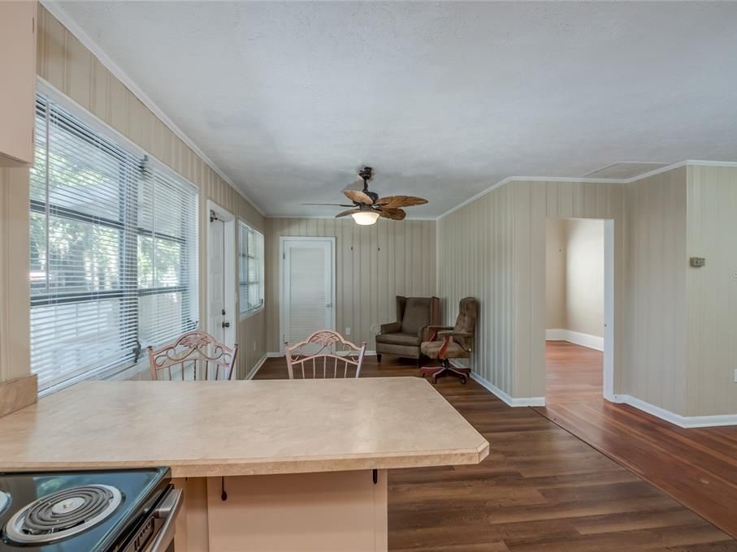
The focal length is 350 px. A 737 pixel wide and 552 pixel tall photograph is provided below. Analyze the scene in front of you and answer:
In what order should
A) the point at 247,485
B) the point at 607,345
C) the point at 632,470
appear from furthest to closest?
the point at 607,345, the point at 632,470, the point at 247,485

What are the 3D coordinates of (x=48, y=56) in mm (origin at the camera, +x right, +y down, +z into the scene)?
(-1292, -886, 1379)

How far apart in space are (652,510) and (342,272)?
4.93m

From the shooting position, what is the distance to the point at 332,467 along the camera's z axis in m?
0.91

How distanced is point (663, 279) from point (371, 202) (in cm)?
302

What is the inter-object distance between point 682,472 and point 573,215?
2.52 meters

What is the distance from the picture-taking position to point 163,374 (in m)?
2.42

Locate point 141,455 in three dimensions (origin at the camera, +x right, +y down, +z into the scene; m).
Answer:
(-0.59, 0.47, 0.90)

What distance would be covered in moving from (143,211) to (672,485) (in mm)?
3911

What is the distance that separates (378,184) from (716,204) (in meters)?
3.31

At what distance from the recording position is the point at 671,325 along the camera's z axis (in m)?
3.42

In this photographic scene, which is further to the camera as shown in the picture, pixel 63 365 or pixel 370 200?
pixel 370 200

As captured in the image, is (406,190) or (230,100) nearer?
(230,100)

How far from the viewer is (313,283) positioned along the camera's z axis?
626 centimetres

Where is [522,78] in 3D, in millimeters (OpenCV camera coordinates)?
(827, -1068, 1883)

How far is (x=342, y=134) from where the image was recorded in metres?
2.62

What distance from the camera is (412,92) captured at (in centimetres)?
202

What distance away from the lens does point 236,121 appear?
7.83ft

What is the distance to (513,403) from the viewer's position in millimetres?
3817

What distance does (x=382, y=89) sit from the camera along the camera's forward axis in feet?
6.51

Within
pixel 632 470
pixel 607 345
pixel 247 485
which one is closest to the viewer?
pixel 247 485

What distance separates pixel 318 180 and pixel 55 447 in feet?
11.0

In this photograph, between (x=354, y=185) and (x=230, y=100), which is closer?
(x=230, y=100)
